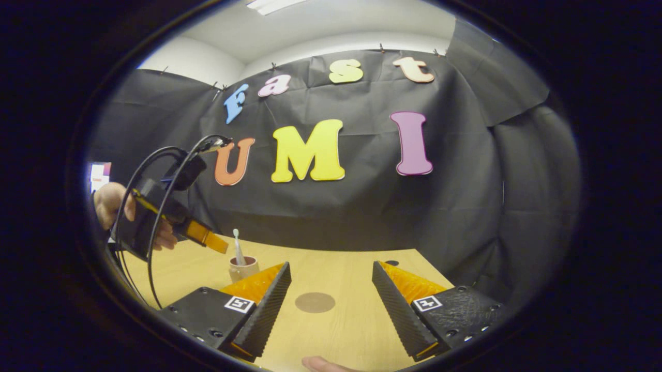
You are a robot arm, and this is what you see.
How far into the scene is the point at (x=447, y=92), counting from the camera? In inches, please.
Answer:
20.0 inches
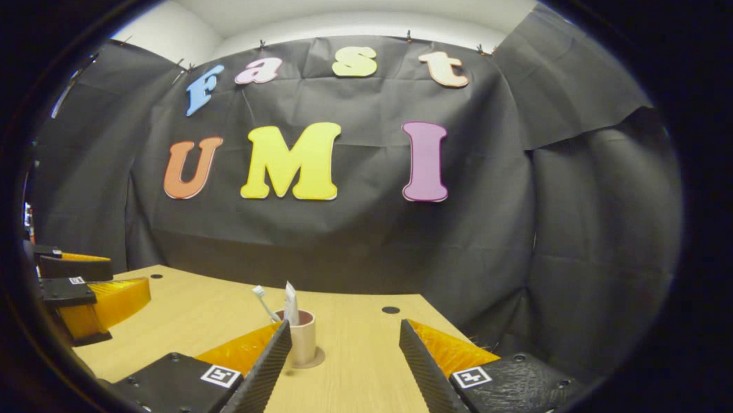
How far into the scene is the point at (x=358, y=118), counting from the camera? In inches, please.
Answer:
29.1 inches
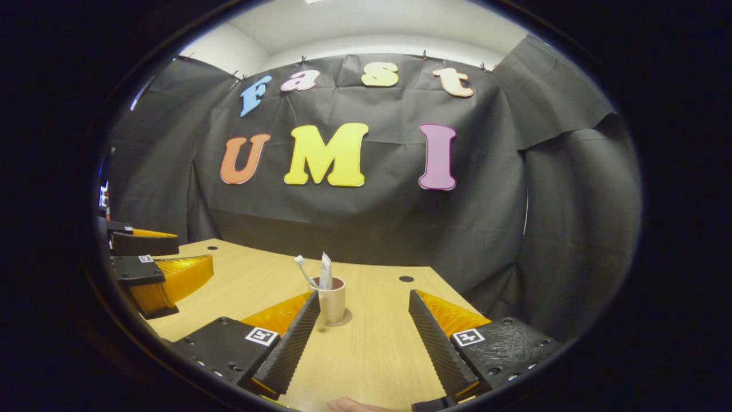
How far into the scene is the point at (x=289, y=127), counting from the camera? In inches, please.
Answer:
28.6 inches
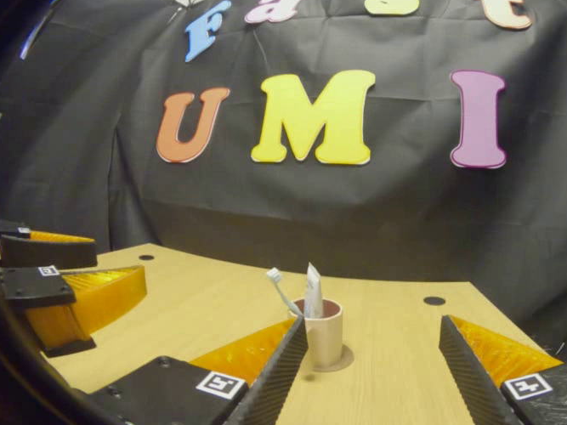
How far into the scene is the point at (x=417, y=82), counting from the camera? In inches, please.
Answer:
22.8 inches
